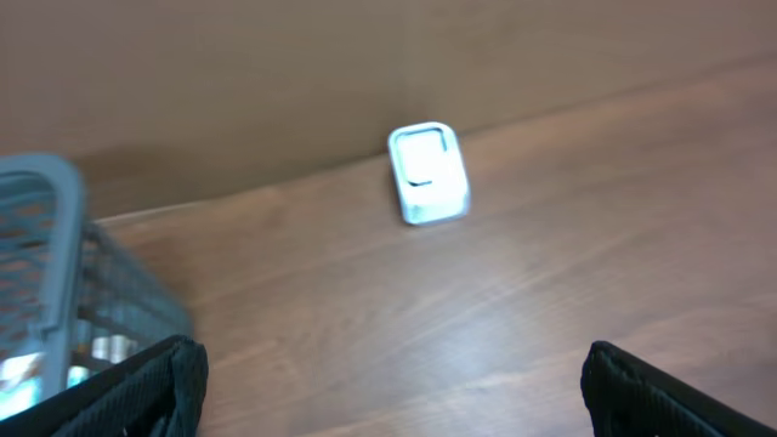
Along the approach axis only, how far from the fingertips to the basket at <88, 308>?
a. 16 inches b. 7 inches c. 24 inches d. 10 inches
b. 7 inches
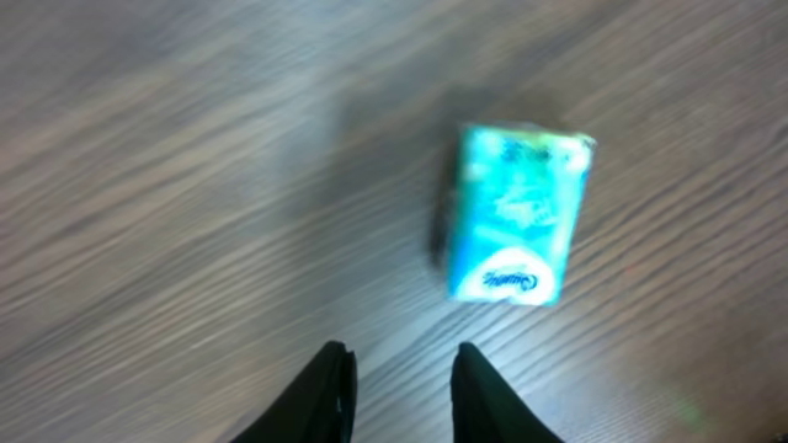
Along the approach axis only, how far from the fingertips to the teal packet at <523, 165>?
a. 32 inches b. 7 inches c. 3 inches d. 15 inches
c. 3 inches
